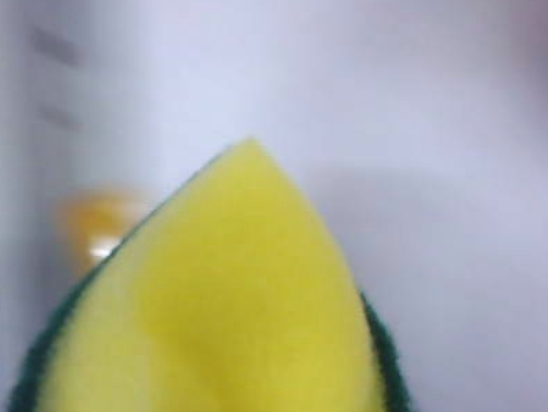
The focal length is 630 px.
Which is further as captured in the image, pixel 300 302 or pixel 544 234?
pixel 544 234

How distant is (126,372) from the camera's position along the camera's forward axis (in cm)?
8.9

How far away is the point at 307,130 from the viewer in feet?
0.465

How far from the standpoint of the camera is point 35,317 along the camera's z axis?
6.13 inches

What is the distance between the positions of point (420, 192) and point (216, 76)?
0.174 ft

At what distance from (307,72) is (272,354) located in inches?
2.86

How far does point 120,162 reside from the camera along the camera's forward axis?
0.492ft

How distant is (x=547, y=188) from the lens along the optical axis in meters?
0.132

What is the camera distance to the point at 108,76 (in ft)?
0.492

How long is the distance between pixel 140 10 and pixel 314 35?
0.041 metres

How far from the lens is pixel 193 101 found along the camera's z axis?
0.146 metres

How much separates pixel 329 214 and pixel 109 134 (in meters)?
0.055

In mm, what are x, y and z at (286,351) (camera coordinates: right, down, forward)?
(2, 21, 90)

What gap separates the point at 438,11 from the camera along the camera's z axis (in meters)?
0.136

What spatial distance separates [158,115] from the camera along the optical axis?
0.148 meters

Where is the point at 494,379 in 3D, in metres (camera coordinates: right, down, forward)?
(0.049, 0.038, 0.135)

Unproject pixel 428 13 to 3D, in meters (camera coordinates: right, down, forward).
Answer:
(0.033, -0.041, 0.136)

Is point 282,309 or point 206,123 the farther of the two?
point 206,123

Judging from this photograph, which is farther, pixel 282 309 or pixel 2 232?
pixel 2 232

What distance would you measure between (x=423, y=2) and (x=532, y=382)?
0.280 feet
